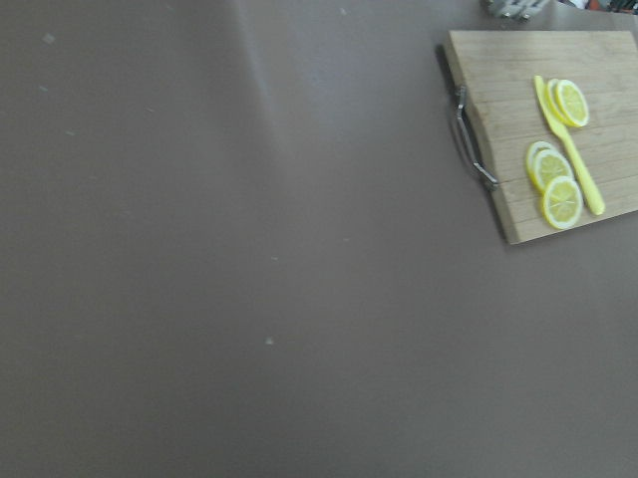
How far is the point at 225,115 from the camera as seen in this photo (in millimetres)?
395

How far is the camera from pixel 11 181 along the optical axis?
320 millimetres

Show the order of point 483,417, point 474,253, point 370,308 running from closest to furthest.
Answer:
point 370,308, point 483,417, point 474,253

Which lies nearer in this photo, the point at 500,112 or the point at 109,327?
the point at 109,327

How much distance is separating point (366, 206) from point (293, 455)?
0.729 feet

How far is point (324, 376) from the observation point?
38.6 cm

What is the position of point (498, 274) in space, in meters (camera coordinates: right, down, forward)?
(0.188, 0.034, 0.485)

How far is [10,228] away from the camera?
1.030 feet

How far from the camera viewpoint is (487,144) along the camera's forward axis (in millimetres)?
486

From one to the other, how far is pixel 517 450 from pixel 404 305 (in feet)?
0.614

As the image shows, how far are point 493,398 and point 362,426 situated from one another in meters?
0.148

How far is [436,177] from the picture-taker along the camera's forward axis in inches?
18.61

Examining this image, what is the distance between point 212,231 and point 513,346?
0.325m

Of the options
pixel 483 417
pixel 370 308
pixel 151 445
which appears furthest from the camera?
pixel 483 417

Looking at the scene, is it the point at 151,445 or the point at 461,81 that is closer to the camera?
the point at 151,445

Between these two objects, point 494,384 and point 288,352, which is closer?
point 288,352

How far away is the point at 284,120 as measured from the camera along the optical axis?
41.7 cm

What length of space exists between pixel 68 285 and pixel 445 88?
40.7cm

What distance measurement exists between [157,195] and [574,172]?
0.468 metres

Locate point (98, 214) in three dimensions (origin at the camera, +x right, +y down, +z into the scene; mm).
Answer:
(-162, -20, 339)

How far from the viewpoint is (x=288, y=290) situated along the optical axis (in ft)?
1.271

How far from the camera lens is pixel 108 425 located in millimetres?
315

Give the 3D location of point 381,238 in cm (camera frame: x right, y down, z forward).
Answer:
(5.8, -0.3, 43.4)
